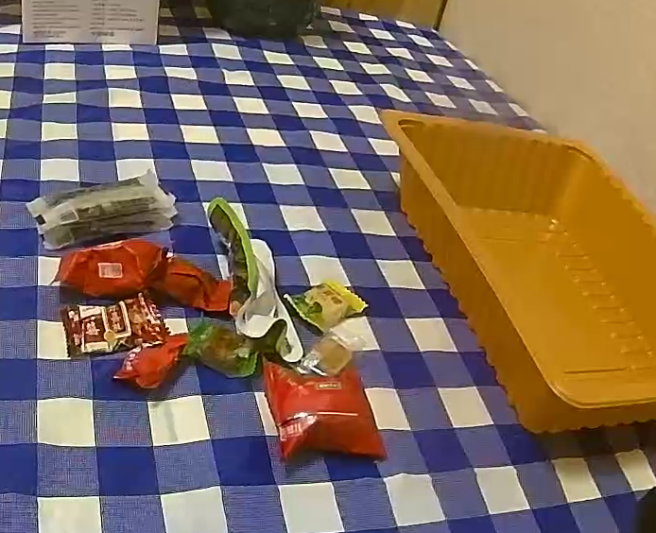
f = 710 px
Prompt: How much further from the camera does the spot at [106, 317] appear to be than the spot at [40, 485]? (Unit: mm)
Response: The additional distance from the camera to the spot at [106, 317], beyond the spot at [40, 485], is 76mm.

Prompt: How much further from the camera does the spot at [39, 34] appear to be than the spot at [195, 472]? (Unit: mm)
Response: The additional distance from the camera to the spot at [39, 34], beyond the spot at [195, 472], is 317mm.

Prompt: How much further from the camera does the spot at [518, 243] appear to be than the spot at [207, 221]? (Unit: mm)
Response: The additional distance from the camera to the spot at [518, 243], beyond the spot at [207, 221], is 88mm.

Prompt: Is the spot at [0, 418] less than 700mm from the camera?
Response: yes

Prompt: Could you tell me how far apart the spot at [207, 221] and the spot at [518, 243] really are? (Unit: mm)
Response: The Euclidean distance from the spot at [207, 221] to the spot at [518, 243] measures 250mm.

Prompt: How much is the distance from the spot at [195, 472] to the spot at [106, 317]? (Unit: mm)
Response: A straight line from the spot at [195, 472] to the spot at [106, 317] would be 100mm long.

